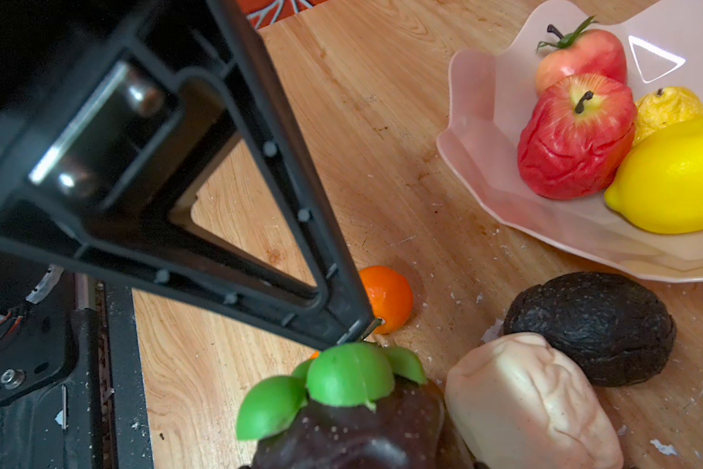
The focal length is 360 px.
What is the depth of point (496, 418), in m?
0.157
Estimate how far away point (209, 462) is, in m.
0.226
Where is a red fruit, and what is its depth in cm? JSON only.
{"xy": [580, 131], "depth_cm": 22.5}
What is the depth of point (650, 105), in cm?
24.5
